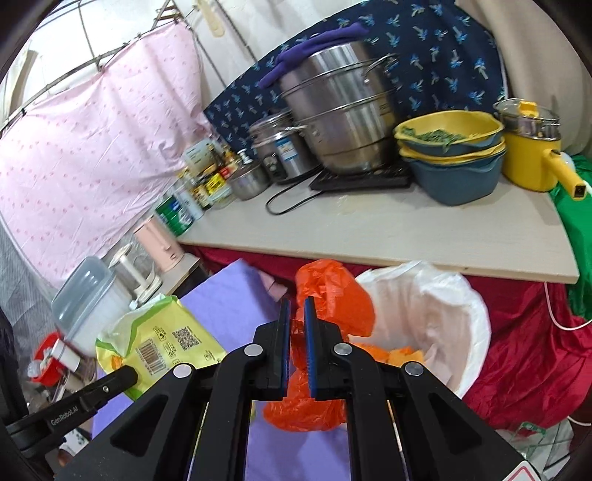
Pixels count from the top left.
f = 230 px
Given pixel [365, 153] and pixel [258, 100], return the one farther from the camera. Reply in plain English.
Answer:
Pixel [258, 100] is the farther one.
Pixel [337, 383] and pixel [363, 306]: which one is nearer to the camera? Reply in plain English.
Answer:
That's pixel [337, 383].
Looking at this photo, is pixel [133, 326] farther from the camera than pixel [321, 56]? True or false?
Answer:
False.
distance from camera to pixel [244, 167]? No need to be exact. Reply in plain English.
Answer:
Maybe 89 cm.
